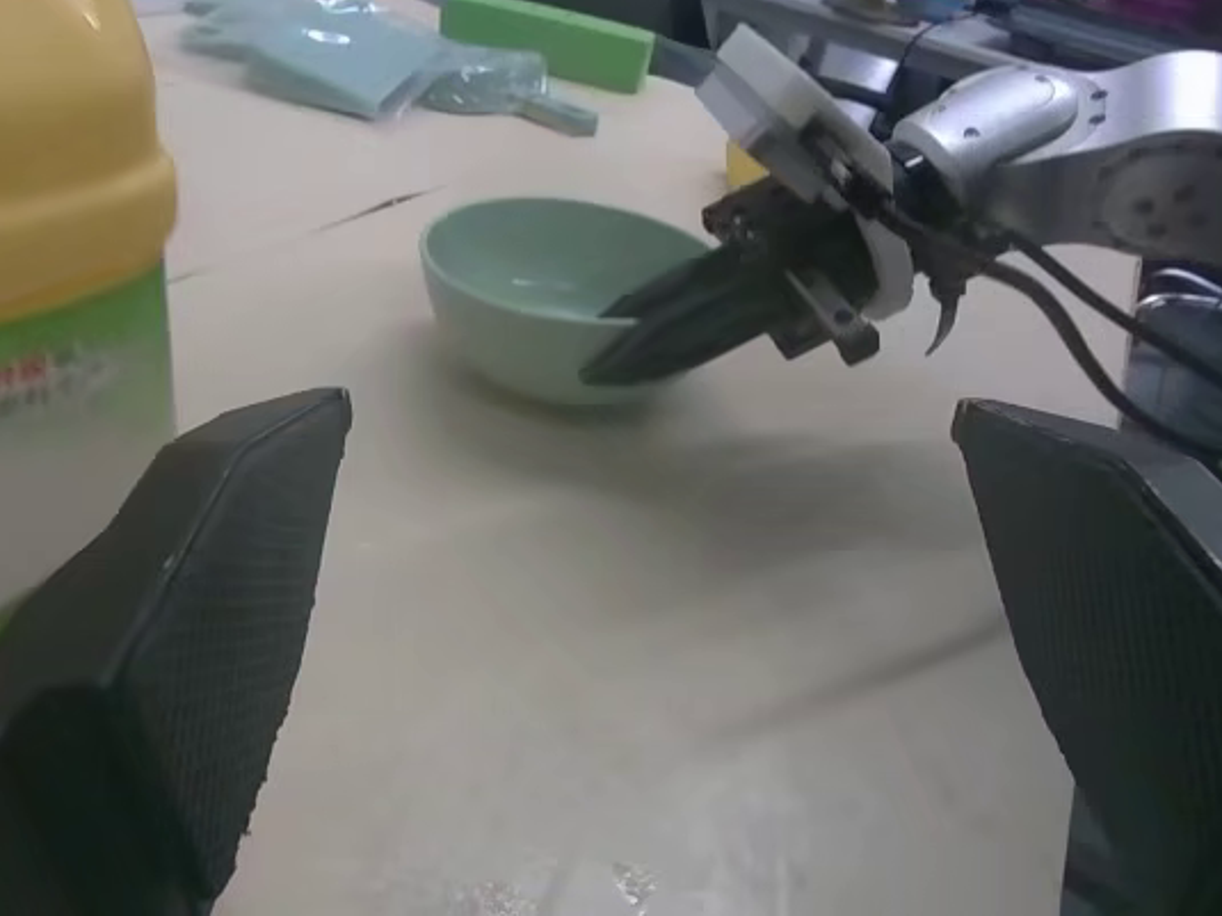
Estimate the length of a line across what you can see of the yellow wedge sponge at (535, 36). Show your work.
Real span ≈ 18.5 cm
Edge pixels: (441, 14), (648, 64)
Span in the image = √((648 - 441)² + (64 - 14)²) = 213 px
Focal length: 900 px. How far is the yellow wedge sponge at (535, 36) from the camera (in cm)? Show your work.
Distance from the camera = focal length · real span / span in the image = 900 · 18.5 / 213 = 78.2 cm
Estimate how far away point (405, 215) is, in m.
0.491
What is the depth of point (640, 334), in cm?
31.9
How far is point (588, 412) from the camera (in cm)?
35.4
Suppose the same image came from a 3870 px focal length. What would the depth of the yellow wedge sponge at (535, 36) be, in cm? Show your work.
Distance from the camera = focal length · real span / span in the image = 3870 · 18.5 / 213 = 336.1 cm
